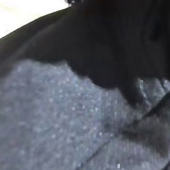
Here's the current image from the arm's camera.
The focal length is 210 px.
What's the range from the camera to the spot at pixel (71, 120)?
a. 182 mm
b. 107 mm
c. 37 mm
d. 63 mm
d
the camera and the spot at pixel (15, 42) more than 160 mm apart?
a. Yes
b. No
b
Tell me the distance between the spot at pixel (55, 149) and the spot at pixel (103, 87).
22 mm
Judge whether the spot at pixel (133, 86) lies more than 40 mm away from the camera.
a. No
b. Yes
b
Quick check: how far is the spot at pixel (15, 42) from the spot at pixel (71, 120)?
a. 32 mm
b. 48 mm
a
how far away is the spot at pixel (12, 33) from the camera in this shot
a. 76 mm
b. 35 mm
a
